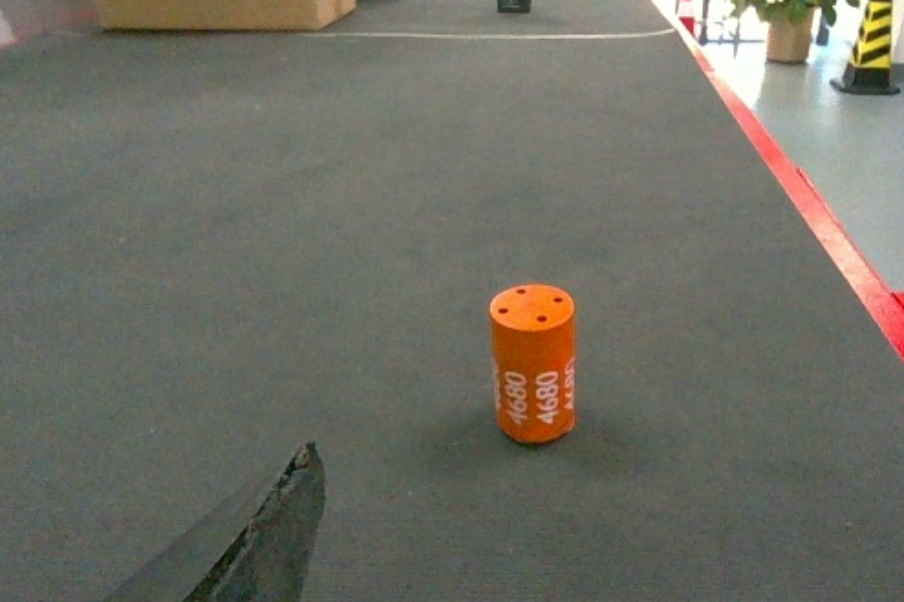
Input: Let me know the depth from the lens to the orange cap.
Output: 37.4 centimeters
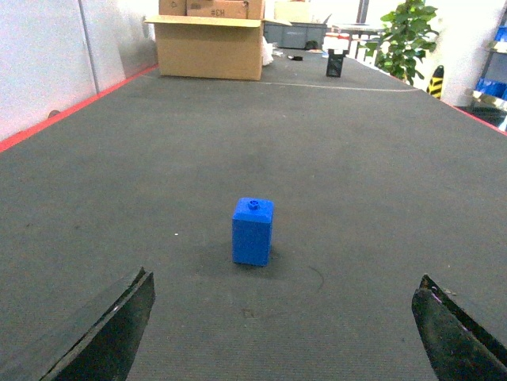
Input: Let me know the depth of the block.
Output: 37.6 centimeters
